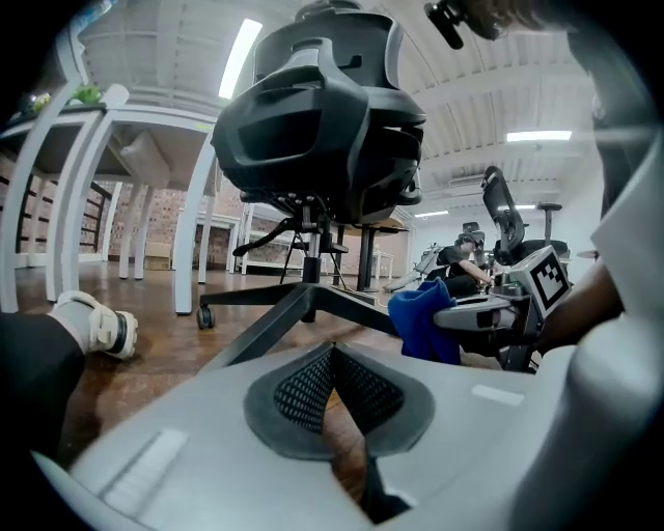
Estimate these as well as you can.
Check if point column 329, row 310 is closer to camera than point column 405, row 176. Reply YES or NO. NO
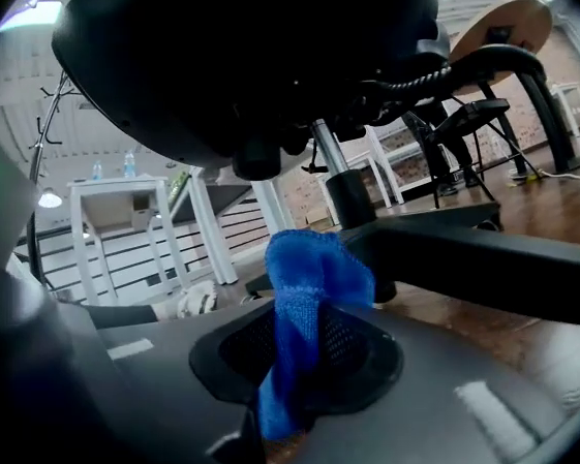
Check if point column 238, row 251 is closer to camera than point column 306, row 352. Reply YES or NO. NO
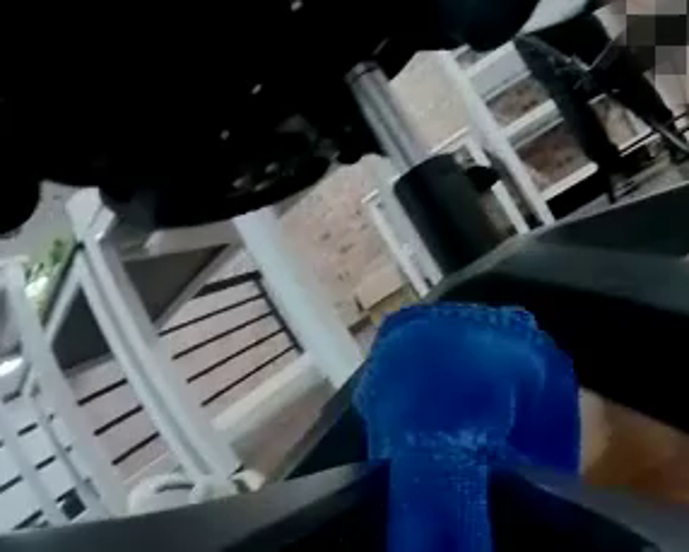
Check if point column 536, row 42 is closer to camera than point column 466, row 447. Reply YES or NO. NO
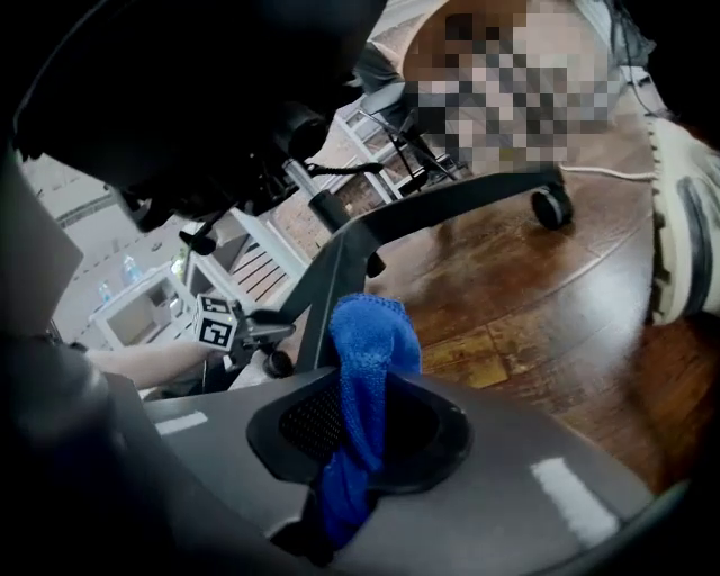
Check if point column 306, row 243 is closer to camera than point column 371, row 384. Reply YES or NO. NO
